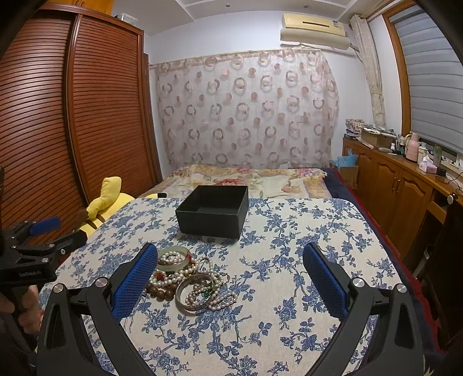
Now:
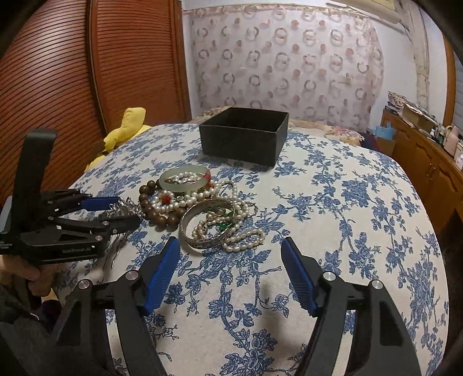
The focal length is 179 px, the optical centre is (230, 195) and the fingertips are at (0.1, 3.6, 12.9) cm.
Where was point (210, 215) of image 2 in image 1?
[196, 286]
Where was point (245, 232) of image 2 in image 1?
[223, 296]
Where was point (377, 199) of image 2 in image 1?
[327, 247]
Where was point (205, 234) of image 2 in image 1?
[194, 300]
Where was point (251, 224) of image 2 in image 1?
[226, 289]
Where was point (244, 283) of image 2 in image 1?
[227, 329]
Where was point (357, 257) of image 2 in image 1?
[309, 298]
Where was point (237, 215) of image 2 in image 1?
[215, 284]
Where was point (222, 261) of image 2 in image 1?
[210, 317]
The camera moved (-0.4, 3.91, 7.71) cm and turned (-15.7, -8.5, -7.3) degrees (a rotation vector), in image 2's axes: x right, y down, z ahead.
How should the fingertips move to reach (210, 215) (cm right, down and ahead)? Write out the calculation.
In image 1: (196, 286)
Lens distortion: too large to triangulate
Depth: about 19.0 cm
Right of the camera = (x - centre x) * depth / focal length = (210 - 230) * 19.0 / 179 = -2.1 cm
Down from the camera = (y - centre y) * depth / focal length = (215 - 195) * 19.0 / 179 = 2.1 cm
From the fingertips = (right, down, depth) - fingertips = (-2.1, 2.1, 19.0) - (0.1, 3.6, 12.9) = (-2.2, -1.5, 6.1) cm
Between the fingers? no
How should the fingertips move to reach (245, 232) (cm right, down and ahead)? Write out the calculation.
In image 1: (223, 296)
Lens distortion: too large to triangulate
Depth: about 17.5 cm
Right of the camera = (x - centre x) * depth / focal length = (245 - 230) * 17.5 / 179 = 1.5 cm
Down from the camera = (y - centre y) * depth / focal length = (232 - 195) * 17.5 / 179 = 3.6 cm
From the fingertips = (right, down, depth) - fingertips = (1.5, 3.6, 17.5) - (0.1, 3.6, 12.9) = (1.4, 0.0, 4.6) cm
Between the fingers? no
